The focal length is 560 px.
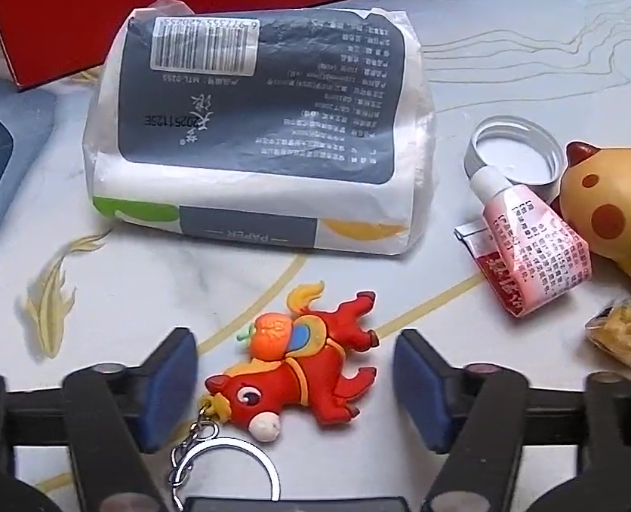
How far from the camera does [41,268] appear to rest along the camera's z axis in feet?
0.598

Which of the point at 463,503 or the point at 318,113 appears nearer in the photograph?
the point at 463,503

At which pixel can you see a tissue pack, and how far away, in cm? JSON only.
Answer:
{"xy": [257, 127], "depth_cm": 17.9}

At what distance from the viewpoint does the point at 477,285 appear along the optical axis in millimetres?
188

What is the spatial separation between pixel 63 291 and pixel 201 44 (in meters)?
0.094

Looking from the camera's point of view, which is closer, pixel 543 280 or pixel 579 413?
pixel 579 413

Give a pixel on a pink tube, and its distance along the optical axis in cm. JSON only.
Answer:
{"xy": [528, 247], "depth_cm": 16.8}

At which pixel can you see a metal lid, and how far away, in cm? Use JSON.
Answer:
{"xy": [517, 149], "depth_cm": 22.5}

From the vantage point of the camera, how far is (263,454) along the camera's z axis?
5.98 inches

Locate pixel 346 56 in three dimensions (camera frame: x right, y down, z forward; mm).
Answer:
(10, -63, 171)

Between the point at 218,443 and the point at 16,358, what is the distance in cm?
7.2

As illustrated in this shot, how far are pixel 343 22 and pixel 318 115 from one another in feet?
0.105

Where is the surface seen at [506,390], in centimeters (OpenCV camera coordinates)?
(3.4, 2.5, 9.6)

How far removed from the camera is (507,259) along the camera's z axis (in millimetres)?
170

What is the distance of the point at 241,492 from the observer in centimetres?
14.6

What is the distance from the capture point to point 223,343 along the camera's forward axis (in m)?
0.172

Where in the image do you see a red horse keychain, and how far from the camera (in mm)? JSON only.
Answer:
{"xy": [302, 375], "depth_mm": 154}

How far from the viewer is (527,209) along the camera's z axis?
17.2cm

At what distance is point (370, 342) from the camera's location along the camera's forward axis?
0.158m

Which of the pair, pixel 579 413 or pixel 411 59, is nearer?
pixel 579 413

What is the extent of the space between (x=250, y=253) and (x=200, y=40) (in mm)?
73
